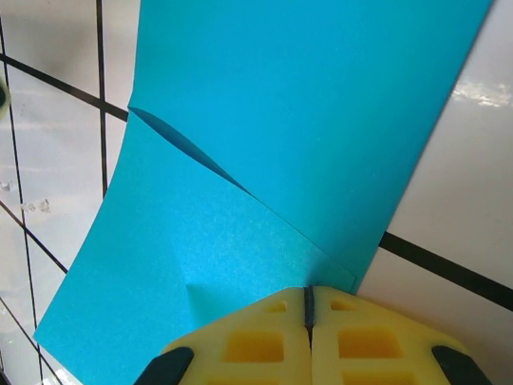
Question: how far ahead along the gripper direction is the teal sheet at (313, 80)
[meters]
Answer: 0.014

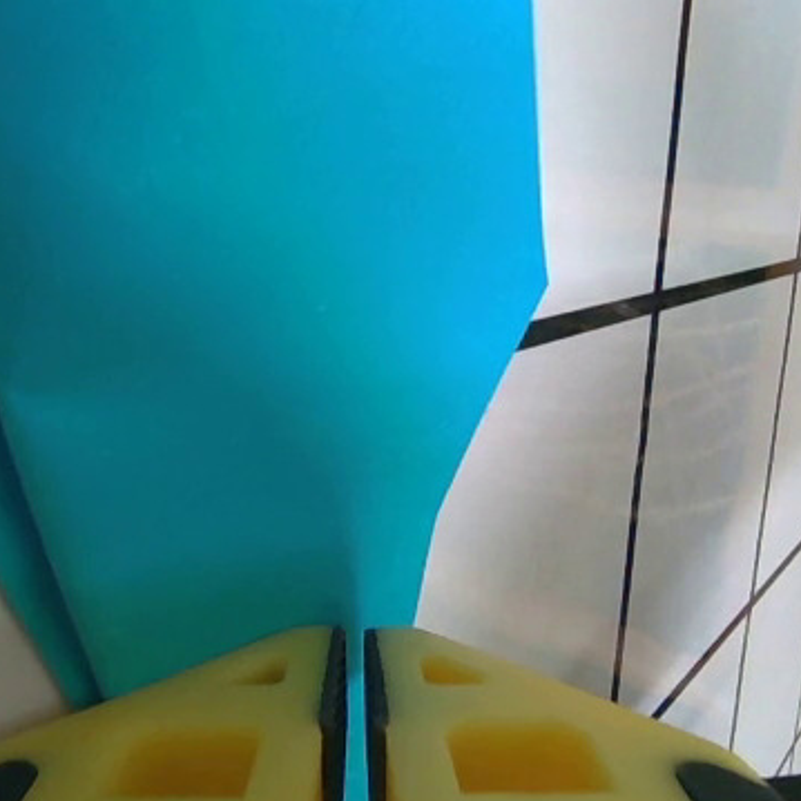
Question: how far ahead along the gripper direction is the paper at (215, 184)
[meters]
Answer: 0.006

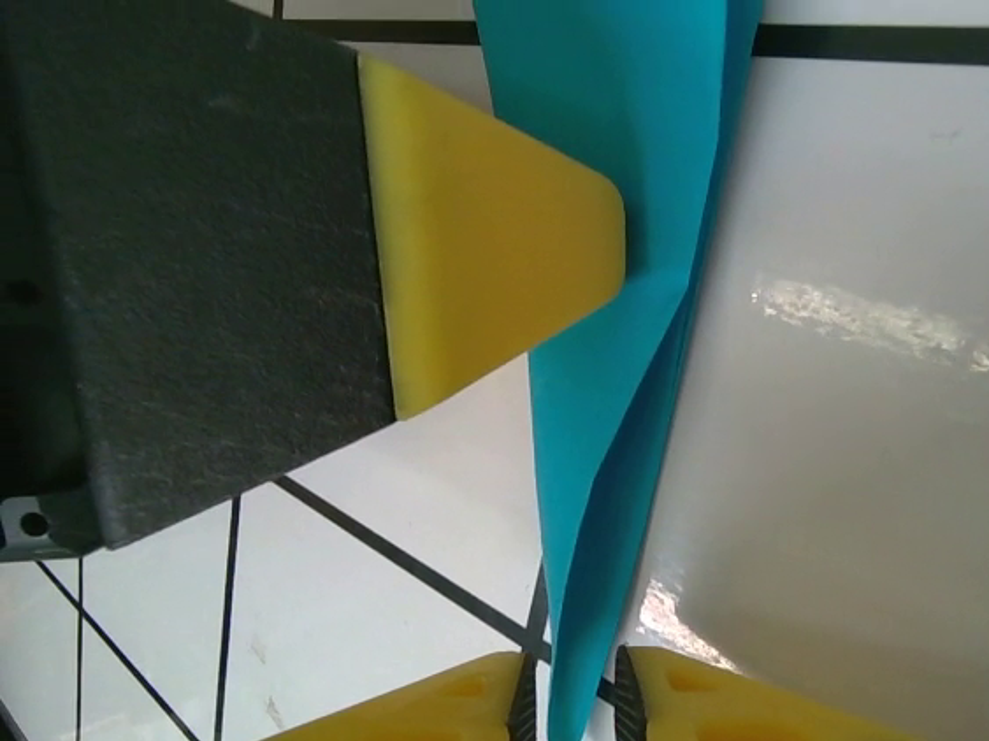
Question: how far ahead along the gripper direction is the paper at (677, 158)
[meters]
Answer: 0.034

